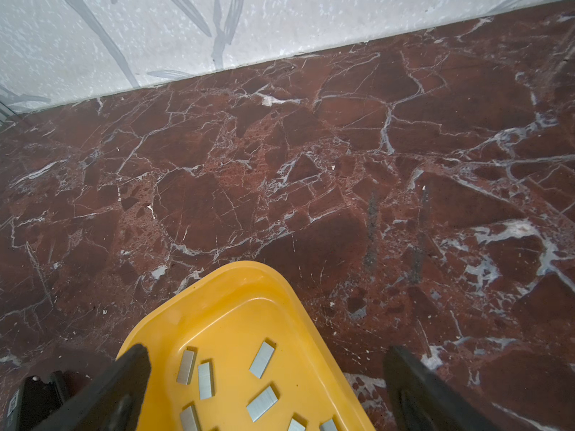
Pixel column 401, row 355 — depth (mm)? About 88 millimeters.
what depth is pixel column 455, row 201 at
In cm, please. About 27.7 centimeters.
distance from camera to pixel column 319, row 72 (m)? About 0.406 meters.
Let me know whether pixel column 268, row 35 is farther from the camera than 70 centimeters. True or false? False.
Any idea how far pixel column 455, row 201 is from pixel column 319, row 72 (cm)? About 27.3 centimeters.
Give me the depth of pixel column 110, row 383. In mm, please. About 67 millimeters.
